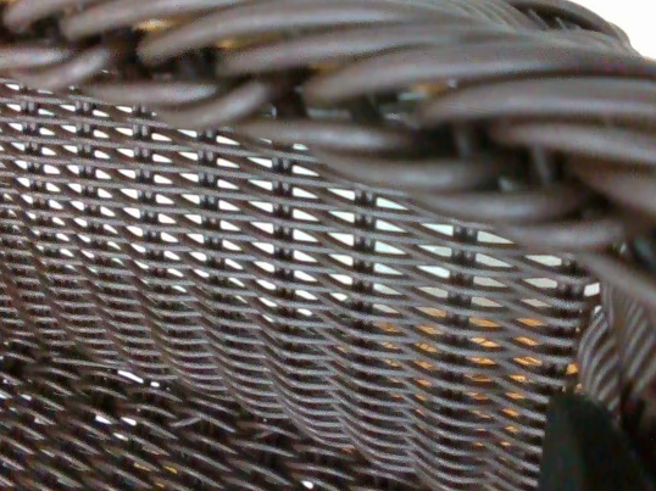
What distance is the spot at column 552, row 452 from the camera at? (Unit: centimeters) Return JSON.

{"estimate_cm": 11.3}

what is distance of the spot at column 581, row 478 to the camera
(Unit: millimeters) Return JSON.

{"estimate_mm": 96}

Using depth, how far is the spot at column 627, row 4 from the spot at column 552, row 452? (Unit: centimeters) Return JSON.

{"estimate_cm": 32.8}

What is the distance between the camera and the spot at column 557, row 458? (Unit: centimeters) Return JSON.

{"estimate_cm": 10.9}

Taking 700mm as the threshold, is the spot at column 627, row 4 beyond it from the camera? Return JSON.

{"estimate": false}

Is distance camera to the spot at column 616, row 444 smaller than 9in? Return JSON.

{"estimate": true}

